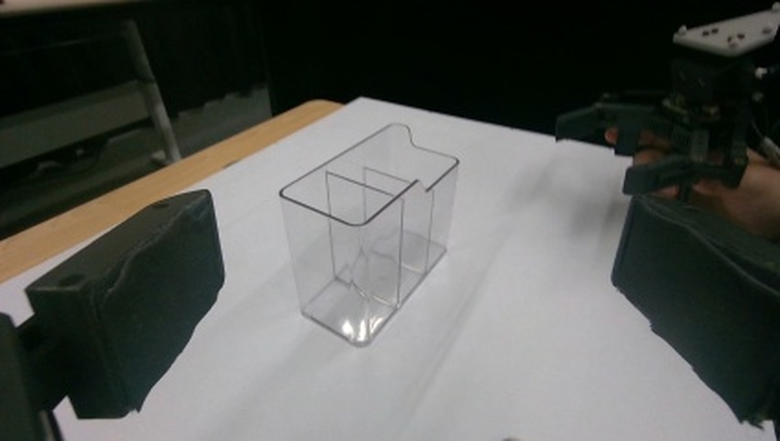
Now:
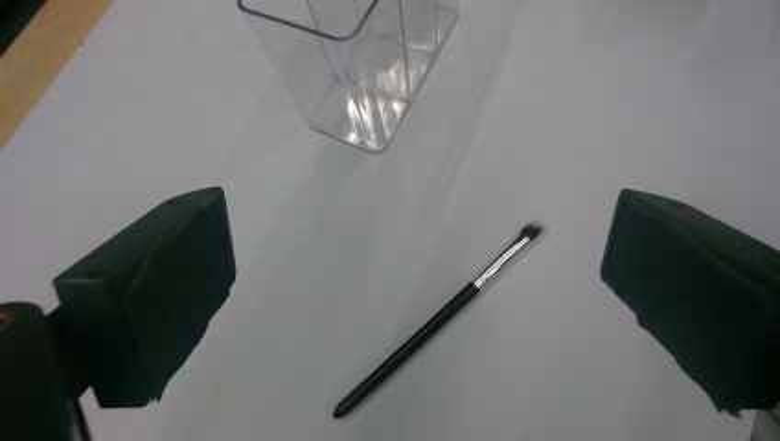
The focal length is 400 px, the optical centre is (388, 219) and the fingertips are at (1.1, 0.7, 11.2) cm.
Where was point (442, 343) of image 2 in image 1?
out of view
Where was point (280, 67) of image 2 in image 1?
[294, 259]
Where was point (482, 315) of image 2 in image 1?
out of view
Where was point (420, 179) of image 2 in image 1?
[397, 379]
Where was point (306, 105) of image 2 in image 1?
[304, 294]
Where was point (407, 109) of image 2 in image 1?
[393, 313]
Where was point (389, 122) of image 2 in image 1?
[375, 321]
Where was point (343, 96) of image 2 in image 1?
[339, 292]
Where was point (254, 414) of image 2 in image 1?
out of view
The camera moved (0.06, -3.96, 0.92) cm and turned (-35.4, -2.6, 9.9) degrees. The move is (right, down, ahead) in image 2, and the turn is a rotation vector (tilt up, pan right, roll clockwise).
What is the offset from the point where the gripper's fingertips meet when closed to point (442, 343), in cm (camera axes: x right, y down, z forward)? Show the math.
In image 1: out of view, so can't triangulate
Depth by eye ≈ 21.6 cm
Right of the camera = (x − centre x) × depth / focal length = (442 − 388) × 21.6 / 400 = 2.9 cm
Down from the camera = (y − centre y) × depth / focal length = (343 − 219) × 21.6 / 400 = 6.7 cm
From the fingertips = (right, down, depth) − fingertips = (2.9, 6.7, 21.6) − (1.1, 0.7, 11.2) = (1.8, 6.0, 10.4) cm
Would closing now pinch that exact spot? no
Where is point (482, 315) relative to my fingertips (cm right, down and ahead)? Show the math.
In image 1: out of view, so can't triangulate
Depth by eye ≈ 21.7 cm
Right of the camera = (x − centre x) × depth / focal length = (482 − 388) × 21.7 / 400 = 5.1 cm
Down from the camera = (y − centre y) × depth / focal length = (315 − 219) × 21.7 / 400 = 5.2 cm
From the fingertips = (right, down, depth) − fingertips = (5.1, 5.2, 21.7) − (1.1, 0.7, 11.2) = (4.0, 4.5, 10.5) cm
Would closing now pinch that exact spot? no
